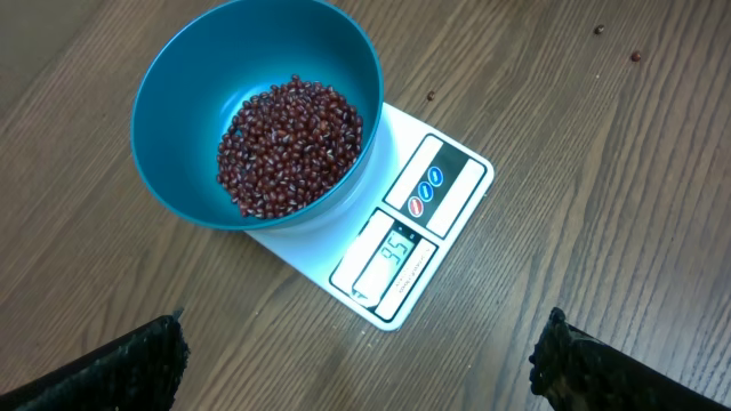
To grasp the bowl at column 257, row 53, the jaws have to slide left.
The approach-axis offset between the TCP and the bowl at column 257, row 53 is 24.2 cm.
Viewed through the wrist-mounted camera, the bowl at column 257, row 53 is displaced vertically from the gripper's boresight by 5.3 cm up.
